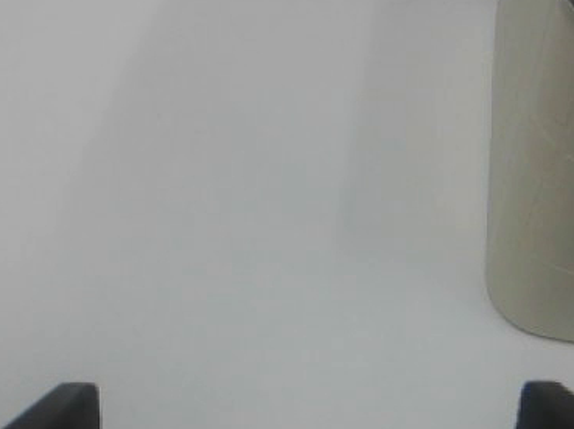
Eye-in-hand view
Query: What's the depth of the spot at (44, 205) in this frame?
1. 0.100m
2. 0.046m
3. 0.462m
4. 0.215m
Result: 3
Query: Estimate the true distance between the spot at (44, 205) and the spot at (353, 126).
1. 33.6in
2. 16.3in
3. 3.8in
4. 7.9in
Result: 4
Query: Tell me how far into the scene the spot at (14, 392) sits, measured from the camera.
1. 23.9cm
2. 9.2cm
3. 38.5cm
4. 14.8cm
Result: 3
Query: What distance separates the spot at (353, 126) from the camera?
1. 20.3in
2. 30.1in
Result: 1
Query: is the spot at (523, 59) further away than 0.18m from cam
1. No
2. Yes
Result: 2
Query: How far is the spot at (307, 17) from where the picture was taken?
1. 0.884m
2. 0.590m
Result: 2
